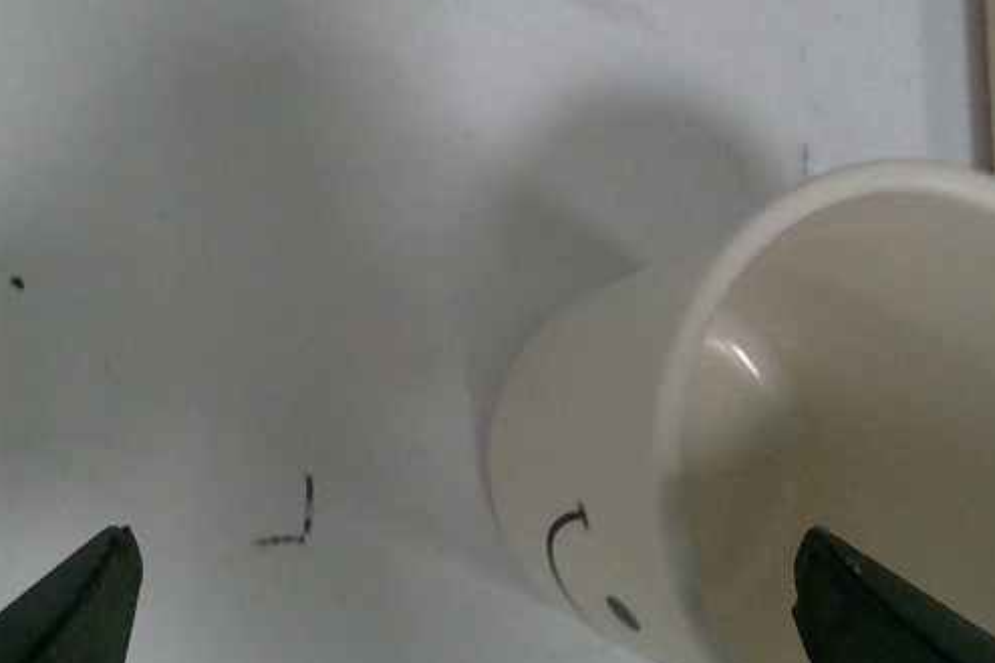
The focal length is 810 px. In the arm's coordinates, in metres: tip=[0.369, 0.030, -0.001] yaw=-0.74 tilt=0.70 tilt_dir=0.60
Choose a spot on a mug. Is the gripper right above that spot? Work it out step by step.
Mug: pixel (742, 454)
Where the gripper would land: (341, 512)
Error right in the image ~ 0.103 m
Error up in the image ~ 0.015 m
Image right, in the arm's axes = (cos(yaw), sin(yaw)) = (cos(-0.74), sin(-0.74)) = (0.738, -0.674)
Image up, in the arm's axes = (-sin(yaw), cos(yaw)) = (0.674, 0.738)
Move = error right * image right + error up * image up = 0.103 * (0.738, -0.674) + 0.015 * (0.674, 0.738) = (0.086, -0.058) m
New position = tip + move = (0.369, 0.030) + (0.086, -0.058) = (0.455, -0.028) m
Length of the move = sqrt(0.086**2 + (-0.058)**2) = 0.104 m
Lined up (within 0.02 m)? 0.104 >= 0.02, so no
